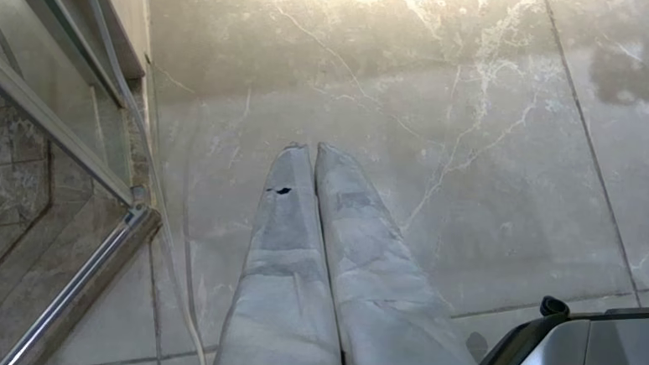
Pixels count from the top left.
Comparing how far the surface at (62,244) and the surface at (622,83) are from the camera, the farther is the surface at (622,83).
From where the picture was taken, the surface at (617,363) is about 41.3cm away.
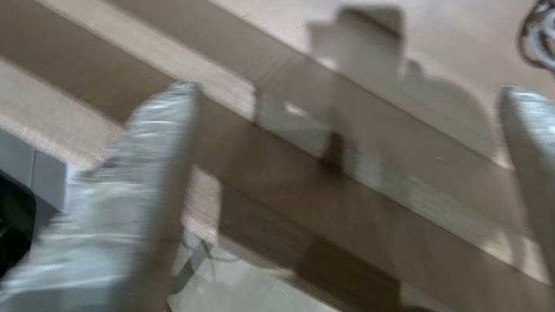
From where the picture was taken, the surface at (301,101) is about 32.6cm away.
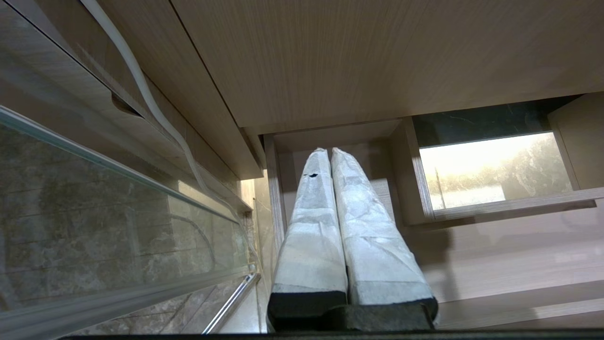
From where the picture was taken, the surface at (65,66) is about 20.7cm away.
